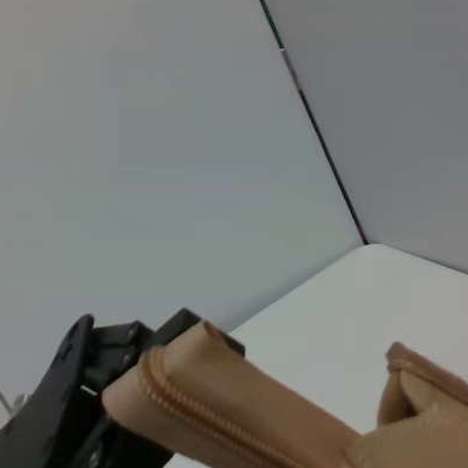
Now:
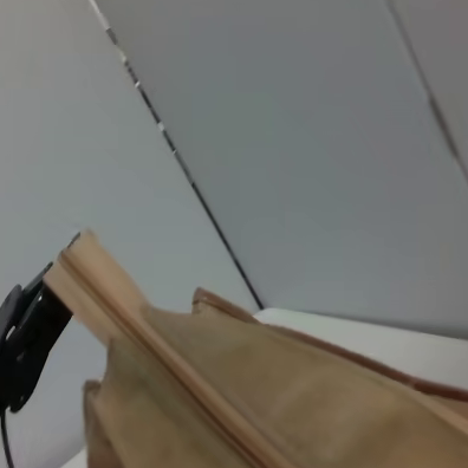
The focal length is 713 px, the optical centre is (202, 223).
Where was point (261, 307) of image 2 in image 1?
[365, 241]
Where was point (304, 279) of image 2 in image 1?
[430, 223]
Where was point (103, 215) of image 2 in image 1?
[189, 122]
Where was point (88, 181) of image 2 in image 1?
[173, 79]
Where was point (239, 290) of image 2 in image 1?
[343, 218]
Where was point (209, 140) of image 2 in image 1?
[331, 39]
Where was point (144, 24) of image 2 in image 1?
out of view
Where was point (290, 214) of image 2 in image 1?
[428, 147]
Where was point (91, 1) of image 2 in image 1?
out of view
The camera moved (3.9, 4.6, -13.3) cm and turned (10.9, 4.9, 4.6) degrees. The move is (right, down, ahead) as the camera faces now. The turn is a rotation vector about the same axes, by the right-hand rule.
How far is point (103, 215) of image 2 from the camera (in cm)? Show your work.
Match in image 1: (189, 122)
Lens distortion: small
Corrected for the turn = (189, 122) rotated by (-10.9, -4.9, -4.6) degrees = (125, 262)
Disparity in y = 262 - 215 = 47 px
Pixels from centre = 262 - 223 = 39 px
Depth = (focal length * move down - pixels from centre * move ahead) / disparity = (713 * 4.6 - 39 * (-13.3)) / 47 = (3279.8 - (-518.7)) / 47 = 3798.5 / 47 = 80.8 cm
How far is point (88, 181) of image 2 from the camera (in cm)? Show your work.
Match in image 1: (173, 79)
Lens distortion: small
Corrected for the turn = (173, 79) rotated by (-10.9, -4.9, -4.6) degrees = (107, 221)
Disparity in y = 221 - 181 = 40 px
Pixels from centre = 221 - 223 = -2 px
Depth = (focal length * move down - pixels from centre * move ahead) / disparity = (713 * 4.6 - (-2) * (-13.3)) / 40 = (3279.8 - 26.6) / 40 = 3253.2 / 40 = 81.3 cm
